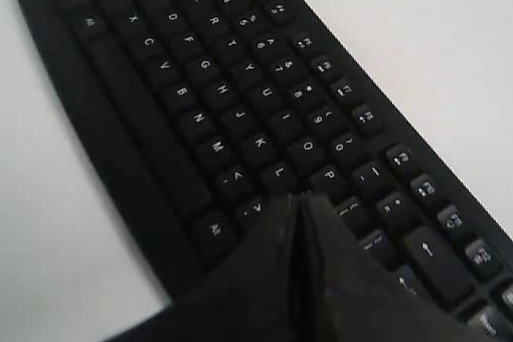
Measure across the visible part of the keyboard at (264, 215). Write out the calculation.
Physical span ≈ 14.0 cm
Opposite edges: (171, 296), (393, 106)
Span in pixels = √((393 - 171)² + (296 - 106)²) = 292 px
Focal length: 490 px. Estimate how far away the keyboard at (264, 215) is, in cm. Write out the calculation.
Depth = focal length × physical span / span in pixels = 490 × 14.0 / 292 = 23.5 cm
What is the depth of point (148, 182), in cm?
23.3
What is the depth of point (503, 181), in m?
0.25
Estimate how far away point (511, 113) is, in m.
0.27
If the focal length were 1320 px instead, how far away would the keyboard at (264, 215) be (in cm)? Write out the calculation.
Depth = focal length × physical span / span in pixels = 1320 × 14.0 / 292 = 63.3 cm
